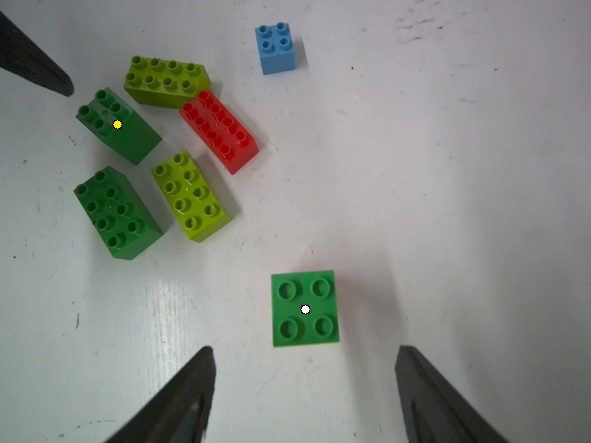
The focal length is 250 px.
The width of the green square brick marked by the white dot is 32 millimeters.
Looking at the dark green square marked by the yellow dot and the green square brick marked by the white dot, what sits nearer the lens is the green square brick.
